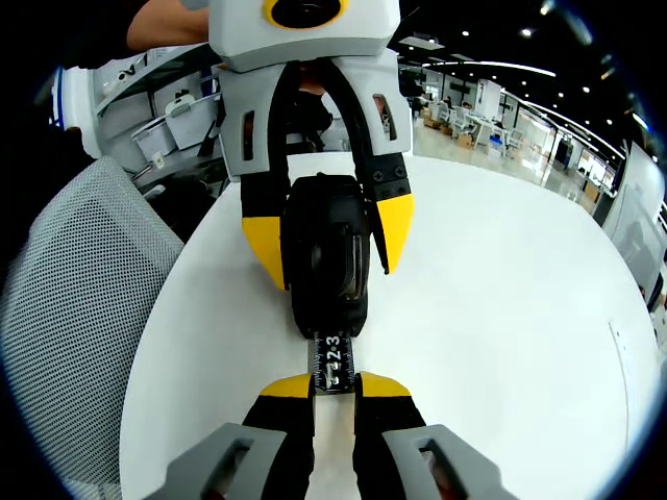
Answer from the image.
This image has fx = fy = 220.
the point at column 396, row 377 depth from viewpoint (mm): 124
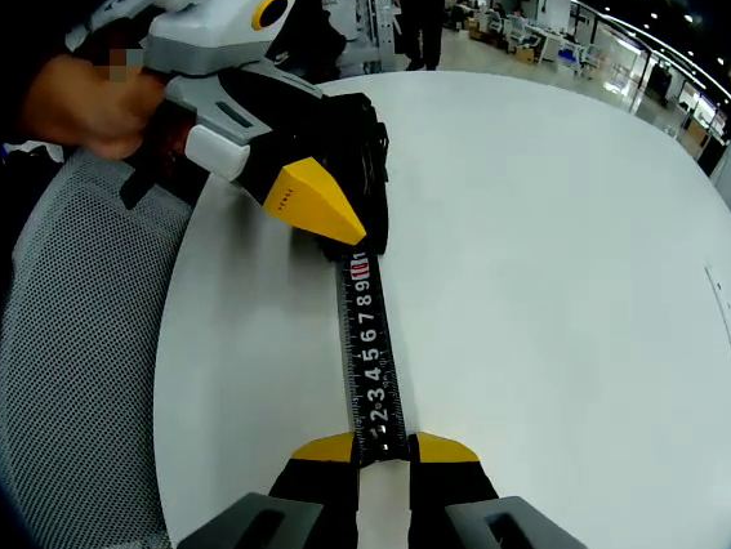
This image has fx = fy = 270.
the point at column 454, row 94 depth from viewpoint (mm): 300
